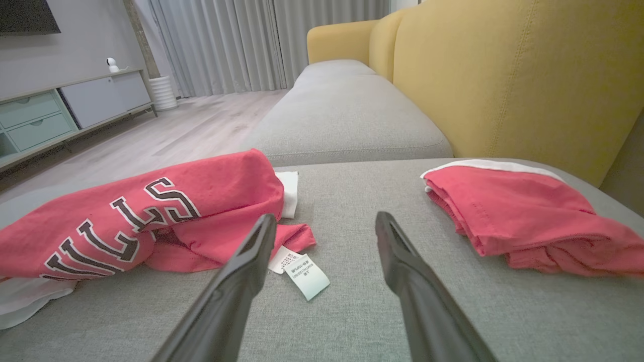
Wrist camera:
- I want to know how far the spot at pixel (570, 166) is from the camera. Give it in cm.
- 51.0 centimetres.
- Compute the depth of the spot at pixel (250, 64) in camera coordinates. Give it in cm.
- 338.5 centimetres.
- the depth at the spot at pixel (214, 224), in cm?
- 23.6 centimetres.
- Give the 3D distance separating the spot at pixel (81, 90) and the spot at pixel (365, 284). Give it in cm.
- 273.6 centimetres.
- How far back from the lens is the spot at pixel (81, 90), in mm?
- 1874 millimetres.
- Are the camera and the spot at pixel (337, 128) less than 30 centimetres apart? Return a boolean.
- False
